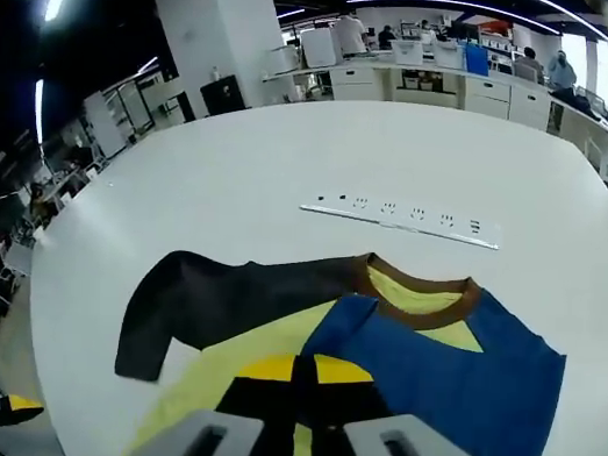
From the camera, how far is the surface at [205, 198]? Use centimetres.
47 centimetres
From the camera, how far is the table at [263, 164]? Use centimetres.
52 centimetres
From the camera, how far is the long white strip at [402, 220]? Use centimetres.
31 centimetres
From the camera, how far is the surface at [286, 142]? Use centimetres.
58 centimetres
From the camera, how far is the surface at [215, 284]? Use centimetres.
28 centimetres
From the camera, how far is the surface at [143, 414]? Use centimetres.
17 centimetres
